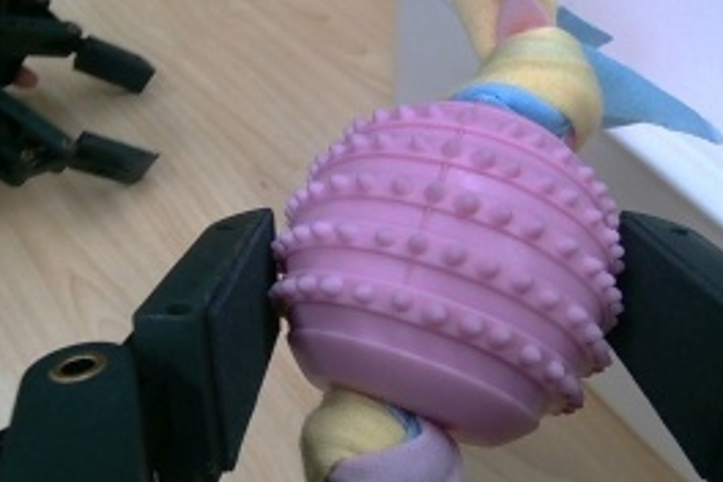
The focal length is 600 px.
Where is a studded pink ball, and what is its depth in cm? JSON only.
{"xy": [450, 253], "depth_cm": 7.5}
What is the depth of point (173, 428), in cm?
7.2
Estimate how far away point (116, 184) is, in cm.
33.0
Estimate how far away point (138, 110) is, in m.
0.360
